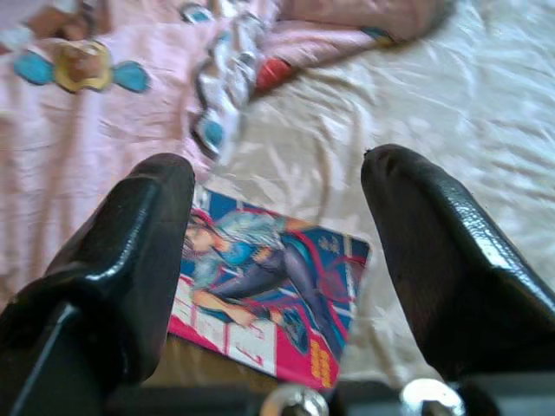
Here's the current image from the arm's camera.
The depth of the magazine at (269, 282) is 339 millimetres.
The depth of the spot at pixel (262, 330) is 318 millimetres.
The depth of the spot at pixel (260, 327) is 319 millimetres.
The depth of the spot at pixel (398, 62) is 542 millimetres.
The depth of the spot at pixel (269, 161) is 426 millimetres.
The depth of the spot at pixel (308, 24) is 528 millimetres.
